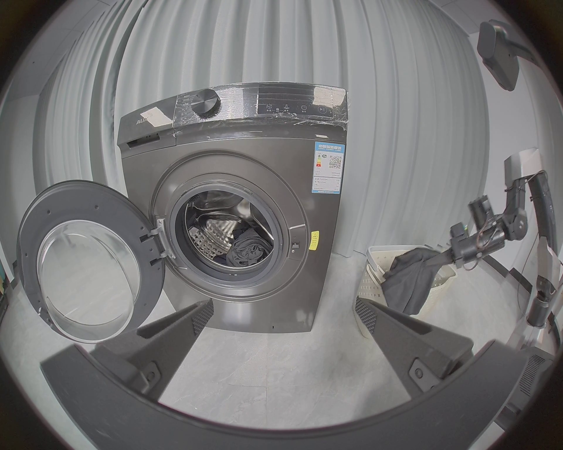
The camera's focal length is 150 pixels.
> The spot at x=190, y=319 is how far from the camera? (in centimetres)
~7.0cm
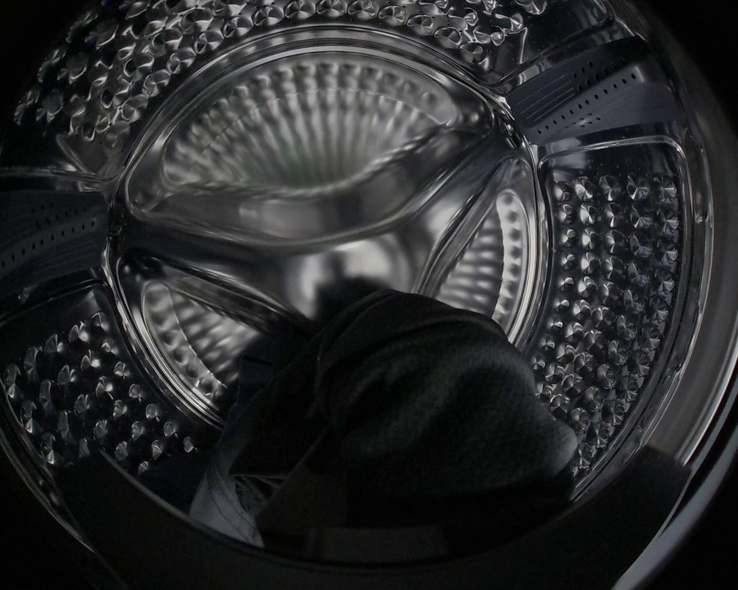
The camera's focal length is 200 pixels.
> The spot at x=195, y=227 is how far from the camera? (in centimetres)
~12.5cm
